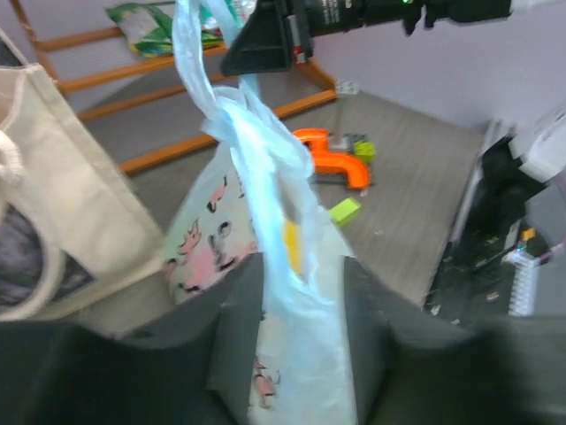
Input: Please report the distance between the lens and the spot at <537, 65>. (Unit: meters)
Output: That's 0.666 m.
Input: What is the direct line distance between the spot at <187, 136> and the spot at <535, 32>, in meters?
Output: Just about 0.638 m.
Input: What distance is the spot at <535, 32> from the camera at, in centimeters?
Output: Depth: 62.6 cm.
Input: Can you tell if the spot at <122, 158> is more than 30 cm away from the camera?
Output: yes
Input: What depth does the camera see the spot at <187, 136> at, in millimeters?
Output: It's roughly 711 mm from the lens.
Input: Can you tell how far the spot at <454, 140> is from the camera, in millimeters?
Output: The camera is 743 mm from the spot at <454, 140>.
